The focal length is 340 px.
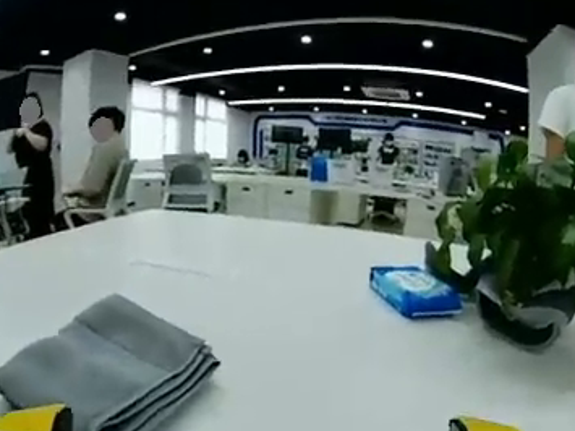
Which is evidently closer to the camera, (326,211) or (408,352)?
(408,352)

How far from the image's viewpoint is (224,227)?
1093 millimetres

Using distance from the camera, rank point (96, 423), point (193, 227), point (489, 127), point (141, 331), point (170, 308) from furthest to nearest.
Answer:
point (489, 127), point (193, 227), point (170, 308), point (141, 331), point (96, 423)

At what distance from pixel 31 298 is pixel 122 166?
1829 mm

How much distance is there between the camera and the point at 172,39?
395.5 cm

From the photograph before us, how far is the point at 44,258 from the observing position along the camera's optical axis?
0.672 meters

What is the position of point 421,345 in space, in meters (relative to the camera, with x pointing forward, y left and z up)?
(0.411, -0.185, -0.169)

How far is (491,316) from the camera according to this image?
451 mm

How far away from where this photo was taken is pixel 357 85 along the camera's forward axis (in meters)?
5.909

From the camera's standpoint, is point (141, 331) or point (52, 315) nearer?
point (141, 331)

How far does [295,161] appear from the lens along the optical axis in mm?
6061

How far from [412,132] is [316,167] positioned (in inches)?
133.62

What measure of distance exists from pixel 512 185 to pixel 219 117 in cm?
610.0

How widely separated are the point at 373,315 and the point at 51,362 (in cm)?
44.7

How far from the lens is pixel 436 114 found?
19.217 feet

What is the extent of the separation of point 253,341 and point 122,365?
18.0cm

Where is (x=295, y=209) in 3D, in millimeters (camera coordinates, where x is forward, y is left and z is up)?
(2894, -70, 48)

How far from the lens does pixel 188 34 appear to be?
3935mm

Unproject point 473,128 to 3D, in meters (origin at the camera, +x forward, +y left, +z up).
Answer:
(5.759, -3.597, 1.744)

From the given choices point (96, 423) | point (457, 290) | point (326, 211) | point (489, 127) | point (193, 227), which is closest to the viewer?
point (96, 423)

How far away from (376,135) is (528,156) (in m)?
5.906

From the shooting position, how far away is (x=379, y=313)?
51.3 centimetres

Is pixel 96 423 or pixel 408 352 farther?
pixel 408 352
